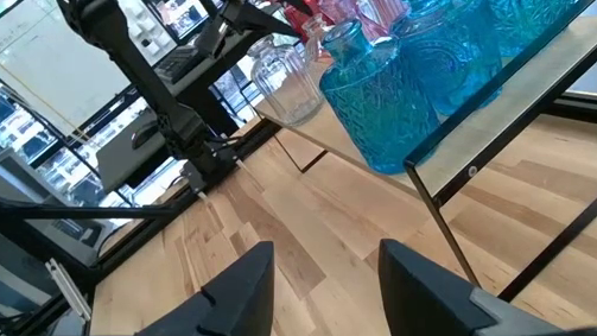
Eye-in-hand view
Starting from the middle of the photo, should the arm slide right or left to touch the small teal vase located at (443, 31)?
Answer:
right
Looking through the wrist camera, on which side of the gripper would you not find the small teal vase located at (443, 31): right or left?
Answer:
left
